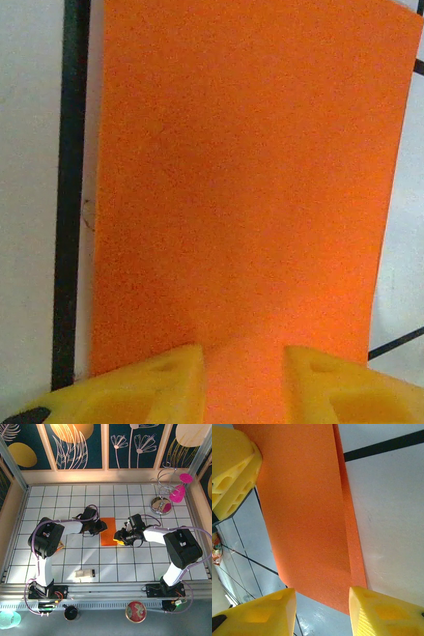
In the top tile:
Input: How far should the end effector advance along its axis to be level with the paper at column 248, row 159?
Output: 1.7cm
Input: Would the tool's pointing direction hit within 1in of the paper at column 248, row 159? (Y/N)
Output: N
